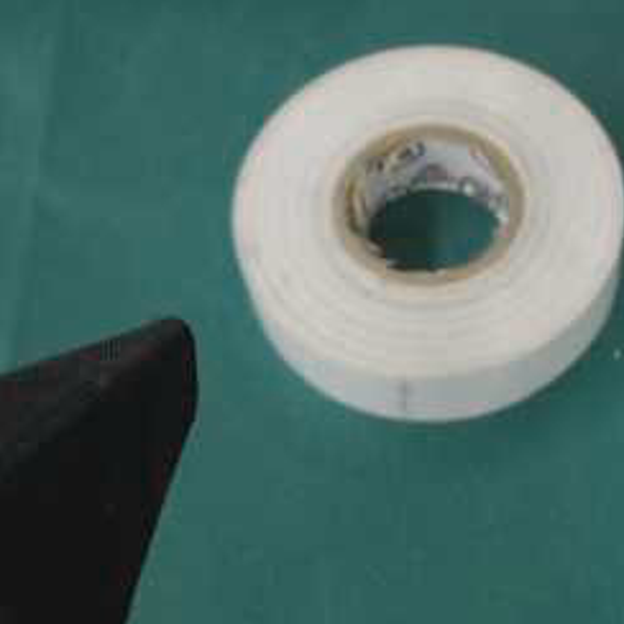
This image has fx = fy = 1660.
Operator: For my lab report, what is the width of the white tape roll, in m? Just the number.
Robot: 0.073
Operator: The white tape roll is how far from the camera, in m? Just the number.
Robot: 0.302
